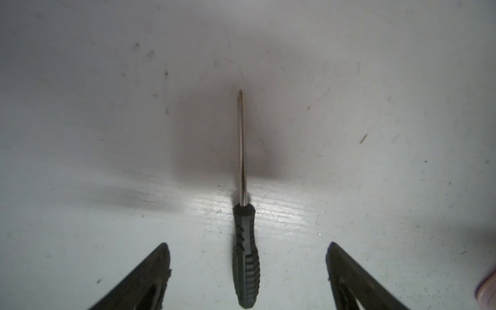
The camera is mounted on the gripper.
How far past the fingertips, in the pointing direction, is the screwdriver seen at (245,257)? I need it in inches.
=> The screwdriver seen at (245,257): 0.6 inches.
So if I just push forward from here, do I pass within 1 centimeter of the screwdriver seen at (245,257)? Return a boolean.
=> false
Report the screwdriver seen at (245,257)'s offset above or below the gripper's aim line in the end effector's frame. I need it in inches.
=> Go 1.1 inches down.
